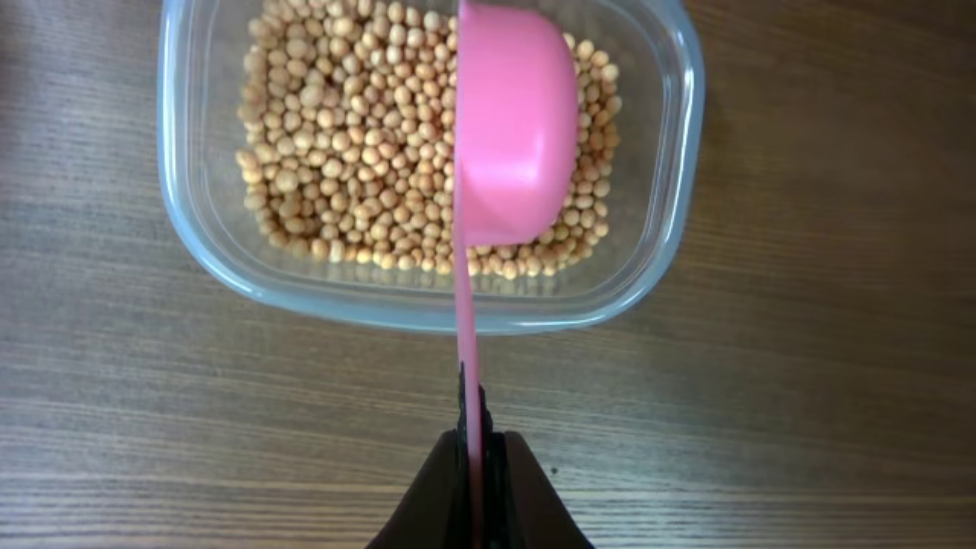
How far are you from the pink scoop at x=516, y=75? Measure from the fingertips.
Answer:
3.2 inches
If the gripper were to line up with the bowl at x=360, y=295, would it shift left or right?
Answer:
Left
how much further forward from fingertips to the bowl
Answer:
2.5 inches
